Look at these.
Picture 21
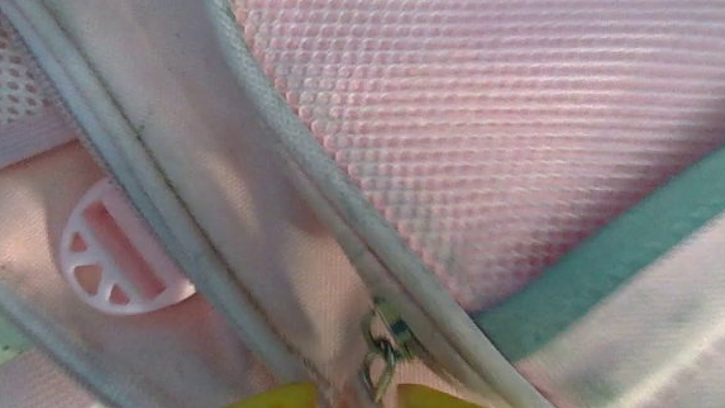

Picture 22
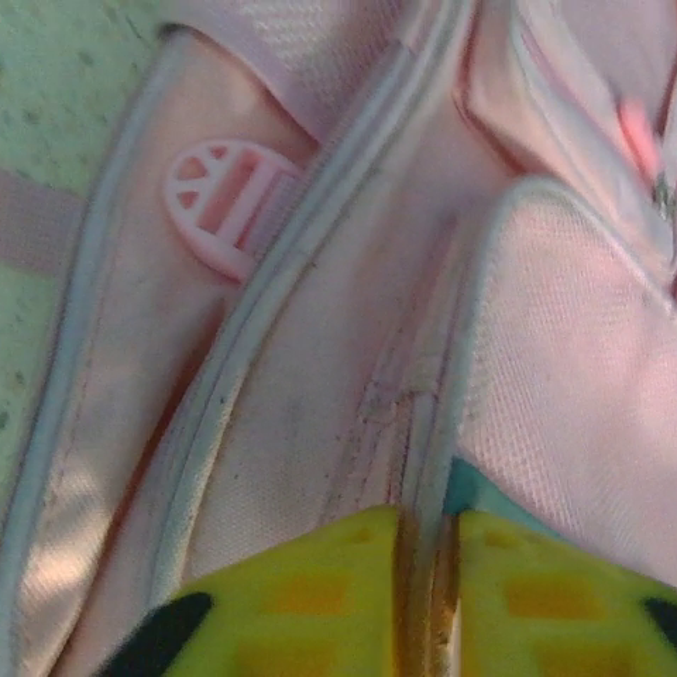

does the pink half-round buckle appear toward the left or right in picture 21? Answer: Left.
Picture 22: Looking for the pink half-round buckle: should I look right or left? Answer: Left.
